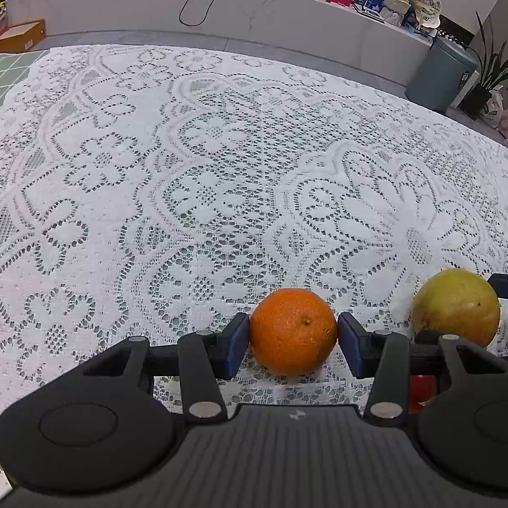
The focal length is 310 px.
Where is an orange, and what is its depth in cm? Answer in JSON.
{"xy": [291, 325], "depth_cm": 13.8}
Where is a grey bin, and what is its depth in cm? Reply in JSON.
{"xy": [438, 81], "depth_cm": 127.4}
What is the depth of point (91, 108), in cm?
22.8
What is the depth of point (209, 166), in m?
0.23
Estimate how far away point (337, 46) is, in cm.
132.0
